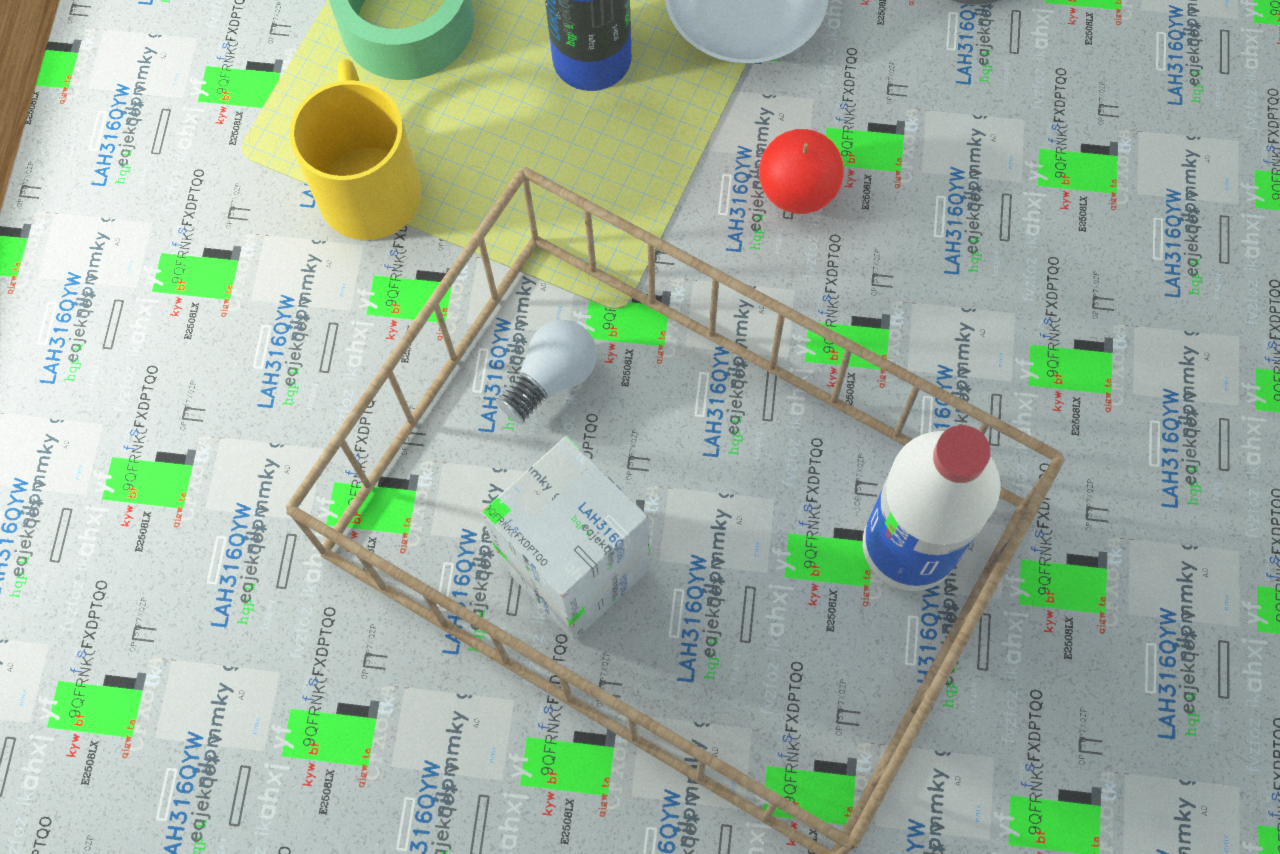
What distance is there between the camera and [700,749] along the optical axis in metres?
0.92

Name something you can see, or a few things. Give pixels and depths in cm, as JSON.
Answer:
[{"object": "box", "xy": [569, 537], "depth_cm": 94.6}, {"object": "bulb", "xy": [549, 367], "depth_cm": 107.6}]

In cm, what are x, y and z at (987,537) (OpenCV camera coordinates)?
(23.4, 7.4, 107.7)

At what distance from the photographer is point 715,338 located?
1117mm

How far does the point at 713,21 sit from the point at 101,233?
0.48 meters

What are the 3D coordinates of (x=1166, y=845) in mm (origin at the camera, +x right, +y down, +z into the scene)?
(333, 264, 1010)

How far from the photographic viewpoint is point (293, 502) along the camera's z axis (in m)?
0.97

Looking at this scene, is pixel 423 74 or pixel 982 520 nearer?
pixel 982 520

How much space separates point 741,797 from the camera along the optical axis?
101.4 centimetres

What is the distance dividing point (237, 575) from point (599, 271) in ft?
1.07

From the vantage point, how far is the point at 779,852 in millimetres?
1012

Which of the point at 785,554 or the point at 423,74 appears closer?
the point at 785,554

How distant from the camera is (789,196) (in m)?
1.12

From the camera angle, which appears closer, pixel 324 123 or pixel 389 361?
pixel 389 361

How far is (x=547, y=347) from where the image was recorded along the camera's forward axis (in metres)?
1.08

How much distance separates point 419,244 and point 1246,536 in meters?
0.61

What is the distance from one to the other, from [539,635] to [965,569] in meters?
0.29

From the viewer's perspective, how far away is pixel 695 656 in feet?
3.46
